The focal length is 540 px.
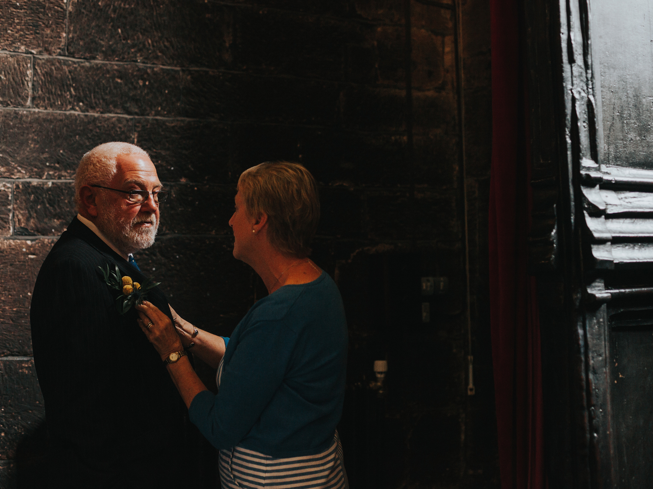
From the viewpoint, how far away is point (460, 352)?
2.86m

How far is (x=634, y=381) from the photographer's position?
1559mm

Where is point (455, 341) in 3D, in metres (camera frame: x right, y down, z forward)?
(0.68, 0.52, 2.86)

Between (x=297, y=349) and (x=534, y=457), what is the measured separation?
1005 mm

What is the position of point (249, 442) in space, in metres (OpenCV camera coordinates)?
(-0.22, 0.56, 1.52)

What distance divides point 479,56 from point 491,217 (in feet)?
3.66

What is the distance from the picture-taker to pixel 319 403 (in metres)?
1.55

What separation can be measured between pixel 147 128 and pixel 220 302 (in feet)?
2.91

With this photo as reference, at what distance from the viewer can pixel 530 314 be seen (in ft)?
6.28

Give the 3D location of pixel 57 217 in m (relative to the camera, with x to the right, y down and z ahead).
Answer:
(-1.19, -0.12, 2.39)

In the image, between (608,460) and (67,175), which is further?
(67,175)

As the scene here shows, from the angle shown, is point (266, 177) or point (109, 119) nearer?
point (266, 177)

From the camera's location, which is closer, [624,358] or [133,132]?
[624,358]

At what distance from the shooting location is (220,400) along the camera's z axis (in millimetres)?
1472

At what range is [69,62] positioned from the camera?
7.98 ft

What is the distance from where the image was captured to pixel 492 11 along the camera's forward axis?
6.47ft

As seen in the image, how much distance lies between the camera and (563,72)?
4.96 feet

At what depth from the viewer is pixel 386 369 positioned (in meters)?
2.66

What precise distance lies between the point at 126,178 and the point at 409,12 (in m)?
1.83

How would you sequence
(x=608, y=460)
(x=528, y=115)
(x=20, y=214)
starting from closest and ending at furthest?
(x=608, y=460), (x=528, y=115), (x=20, y=214)

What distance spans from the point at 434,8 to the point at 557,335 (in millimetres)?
2086

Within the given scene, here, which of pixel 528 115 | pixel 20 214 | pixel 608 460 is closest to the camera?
pixel 608 460

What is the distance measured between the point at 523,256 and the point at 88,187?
1.57m
